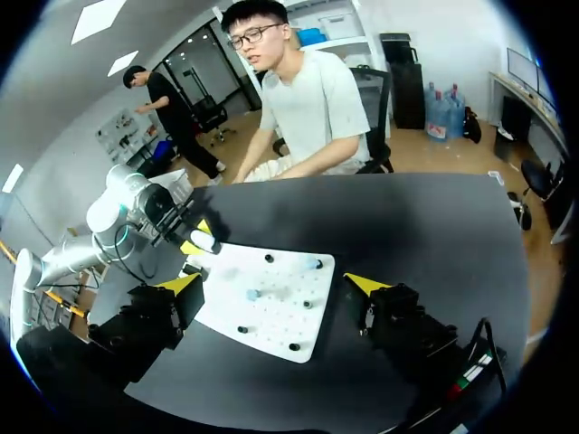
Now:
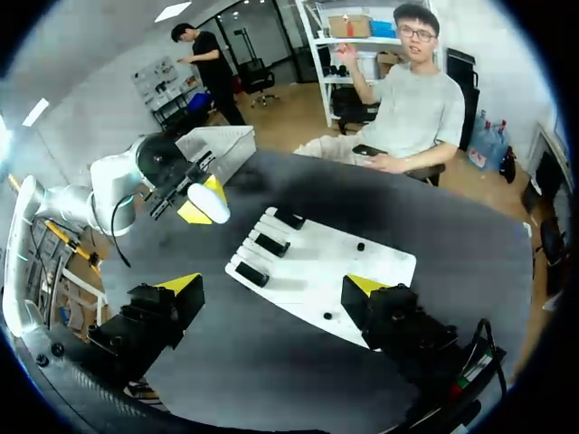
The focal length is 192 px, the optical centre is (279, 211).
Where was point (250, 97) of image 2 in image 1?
[208, 135]
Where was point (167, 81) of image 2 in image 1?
[129, 135]
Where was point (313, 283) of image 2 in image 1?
[230, 300]
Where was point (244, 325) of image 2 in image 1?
[186, 345]
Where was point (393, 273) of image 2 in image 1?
[307, 278]
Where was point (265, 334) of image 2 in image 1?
[200, 351]
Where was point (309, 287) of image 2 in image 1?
[227, 304]
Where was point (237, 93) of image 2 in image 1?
[196, 134]
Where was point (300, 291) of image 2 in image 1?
[221, 309]
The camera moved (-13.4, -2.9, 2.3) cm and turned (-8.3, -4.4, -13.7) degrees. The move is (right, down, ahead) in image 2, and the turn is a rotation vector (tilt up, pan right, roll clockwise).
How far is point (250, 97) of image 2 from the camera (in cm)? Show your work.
Same point in image 1: (208, 135)
Lens distortion: too large to triangulate
Estimated depth: about 351.3 cm
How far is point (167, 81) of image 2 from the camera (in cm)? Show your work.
Same point in image 1: (129, 135)
Lens distortion: too large to triangulate
Estimated depth: about 308.6 cm
